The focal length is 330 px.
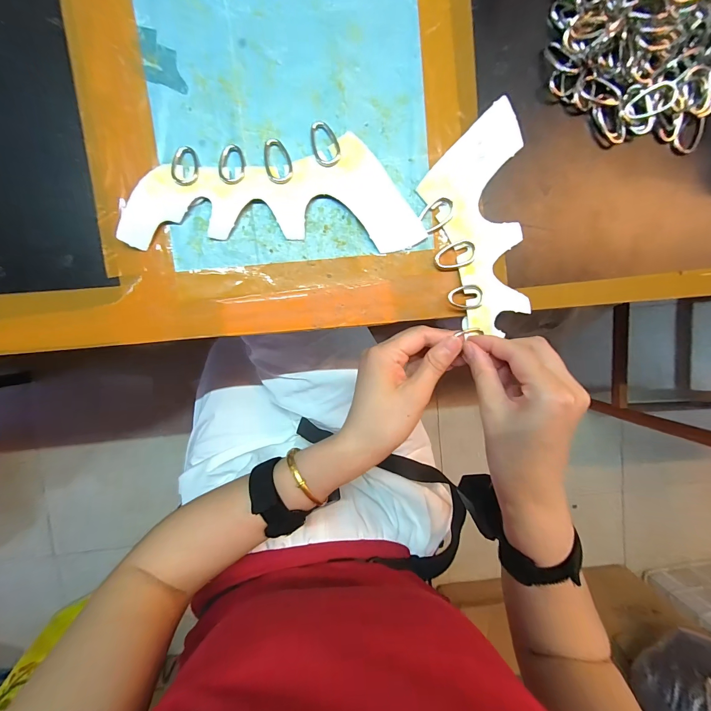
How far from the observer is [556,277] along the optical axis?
0.887ft

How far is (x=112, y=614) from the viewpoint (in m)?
0.227

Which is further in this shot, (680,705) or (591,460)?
(591,460)

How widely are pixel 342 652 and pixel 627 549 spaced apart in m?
1.407

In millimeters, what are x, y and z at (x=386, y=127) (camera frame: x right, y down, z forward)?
(24, -177, 257)

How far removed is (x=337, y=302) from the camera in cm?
26.3

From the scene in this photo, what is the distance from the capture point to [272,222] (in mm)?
256

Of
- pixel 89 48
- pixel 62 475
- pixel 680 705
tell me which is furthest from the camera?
pixel 62 475

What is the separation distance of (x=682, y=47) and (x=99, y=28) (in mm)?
424

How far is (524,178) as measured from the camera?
264mm

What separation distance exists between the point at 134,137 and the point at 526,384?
1.094ft

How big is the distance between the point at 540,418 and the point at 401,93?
0.851 ft

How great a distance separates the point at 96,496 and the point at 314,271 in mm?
1191

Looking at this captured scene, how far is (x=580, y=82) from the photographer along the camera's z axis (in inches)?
9.98

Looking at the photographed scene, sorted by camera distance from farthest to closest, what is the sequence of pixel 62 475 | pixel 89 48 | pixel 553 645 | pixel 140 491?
pixel 140 491, pixel 62 475, pixel 553 645, pixel 89 48

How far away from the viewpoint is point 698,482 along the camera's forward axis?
3.575ft

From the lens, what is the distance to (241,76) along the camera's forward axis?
0.247 metres

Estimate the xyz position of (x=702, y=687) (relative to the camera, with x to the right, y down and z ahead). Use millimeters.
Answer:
(714, 683, 682)

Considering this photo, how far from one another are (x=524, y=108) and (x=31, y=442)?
4.732 feet

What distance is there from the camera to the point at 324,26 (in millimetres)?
247

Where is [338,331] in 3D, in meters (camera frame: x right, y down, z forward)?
(-0.021, -0.028, 0.397)

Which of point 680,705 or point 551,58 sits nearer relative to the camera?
point 551,58

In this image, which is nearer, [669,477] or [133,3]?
[133,3]
